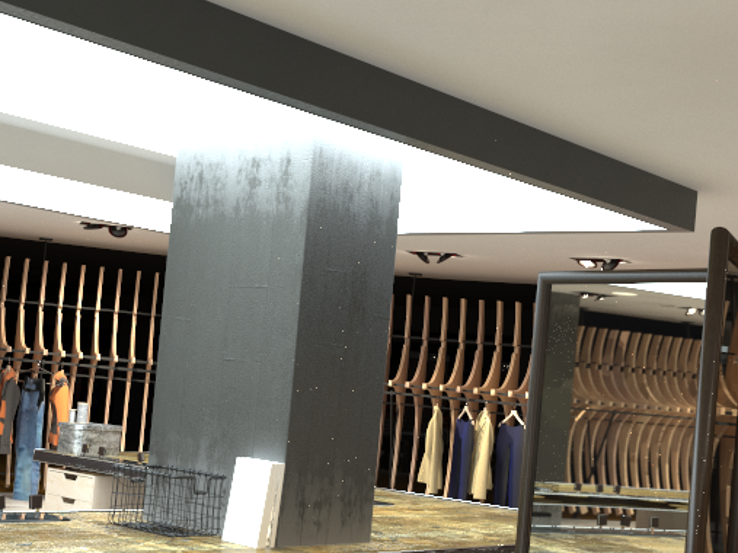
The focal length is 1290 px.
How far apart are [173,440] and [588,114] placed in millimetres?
2418

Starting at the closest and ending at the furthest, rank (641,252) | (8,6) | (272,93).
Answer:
(8,6) < (272,93) < (641,252)

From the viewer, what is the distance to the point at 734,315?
10.7 feet

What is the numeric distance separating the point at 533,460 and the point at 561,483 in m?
0.14

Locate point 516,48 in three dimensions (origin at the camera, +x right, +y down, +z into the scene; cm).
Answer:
(55, -85, 491)

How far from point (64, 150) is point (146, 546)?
10.6ft

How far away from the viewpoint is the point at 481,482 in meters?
12.8

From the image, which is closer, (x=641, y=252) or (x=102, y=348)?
(x=641, y=252)

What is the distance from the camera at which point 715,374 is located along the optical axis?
9.56 ft

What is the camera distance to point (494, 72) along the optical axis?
5284mm

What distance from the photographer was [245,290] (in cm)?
580

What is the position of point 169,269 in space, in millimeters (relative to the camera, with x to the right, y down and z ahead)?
(-951, -30, 6138)

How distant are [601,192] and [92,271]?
48.1 feet

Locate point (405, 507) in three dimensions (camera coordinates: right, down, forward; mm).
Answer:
(226, 1433, 7955)

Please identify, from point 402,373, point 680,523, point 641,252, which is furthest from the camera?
point 402,373

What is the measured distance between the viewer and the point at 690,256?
10.8 meters

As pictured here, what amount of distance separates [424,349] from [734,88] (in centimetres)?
903

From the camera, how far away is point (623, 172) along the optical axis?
22.8 ft

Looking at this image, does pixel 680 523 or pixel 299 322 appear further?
pixel 299 322

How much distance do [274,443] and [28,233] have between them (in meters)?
8.87

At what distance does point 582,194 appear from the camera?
6641mm

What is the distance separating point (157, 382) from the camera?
6.10 meters

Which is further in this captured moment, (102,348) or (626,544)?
(102,348)
